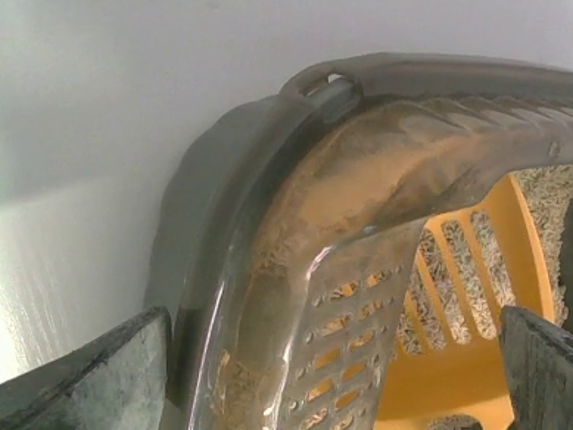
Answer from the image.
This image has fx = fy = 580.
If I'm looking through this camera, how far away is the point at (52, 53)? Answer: The camera is 159 millimeters from the point at (52, 53).
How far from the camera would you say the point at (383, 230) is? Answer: Its depth is about 141 millimeters.
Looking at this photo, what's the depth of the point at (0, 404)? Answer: I'd estimate 89 millimeters.
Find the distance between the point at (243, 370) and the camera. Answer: That's 136 millimeters.
